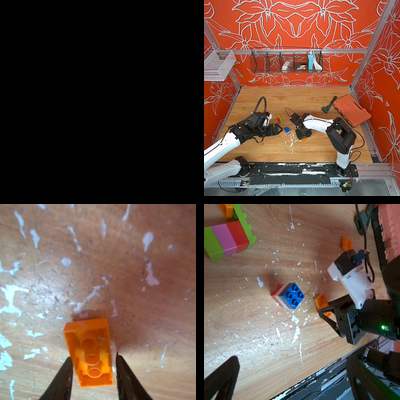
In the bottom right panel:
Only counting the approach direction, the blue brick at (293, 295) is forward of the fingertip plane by 4.1 in.
